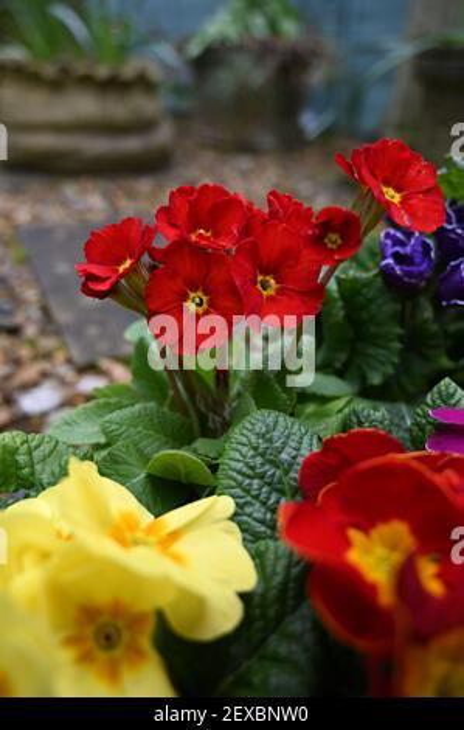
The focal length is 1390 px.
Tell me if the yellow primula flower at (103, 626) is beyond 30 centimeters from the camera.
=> Yes.
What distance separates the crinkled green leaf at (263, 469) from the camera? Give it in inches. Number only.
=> 18
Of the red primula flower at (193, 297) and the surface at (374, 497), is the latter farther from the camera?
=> No.
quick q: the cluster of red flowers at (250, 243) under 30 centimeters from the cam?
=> No.
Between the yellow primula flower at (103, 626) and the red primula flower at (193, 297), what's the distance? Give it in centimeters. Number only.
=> 14
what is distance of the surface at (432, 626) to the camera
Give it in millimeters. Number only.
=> 338
